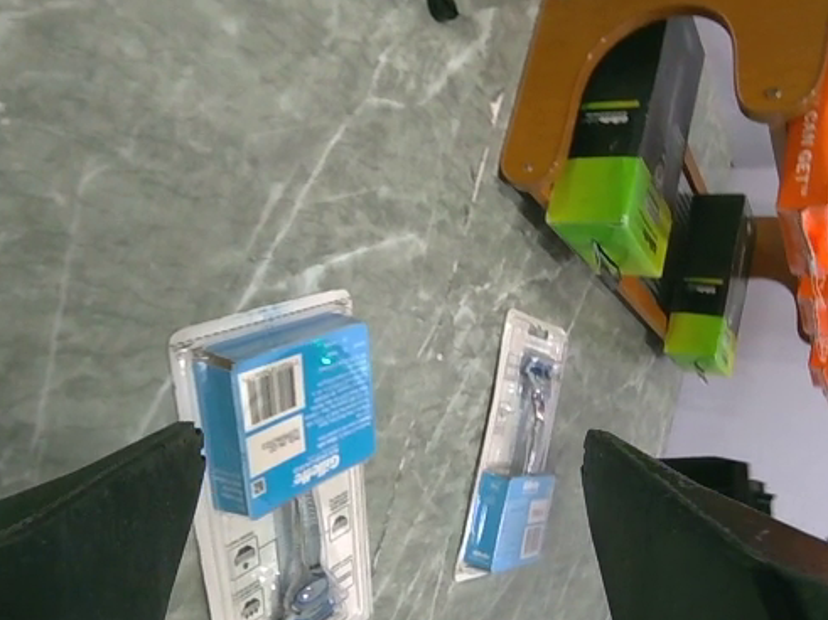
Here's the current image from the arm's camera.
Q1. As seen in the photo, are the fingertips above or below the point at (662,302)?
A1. below

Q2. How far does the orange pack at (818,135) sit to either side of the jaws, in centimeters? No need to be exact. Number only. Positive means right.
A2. 21

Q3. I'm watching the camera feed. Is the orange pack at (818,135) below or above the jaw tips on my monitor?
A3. above

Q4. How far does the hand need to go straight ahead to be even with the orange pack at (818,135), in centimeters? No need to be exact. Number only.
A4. 23

